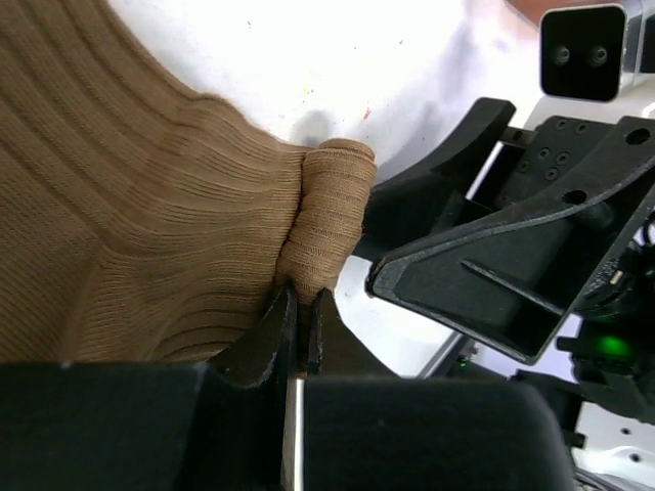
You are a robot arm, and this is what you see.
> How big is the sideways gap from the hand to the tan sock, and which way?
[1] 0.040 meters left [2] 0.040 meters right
[1] 0.040 meters left
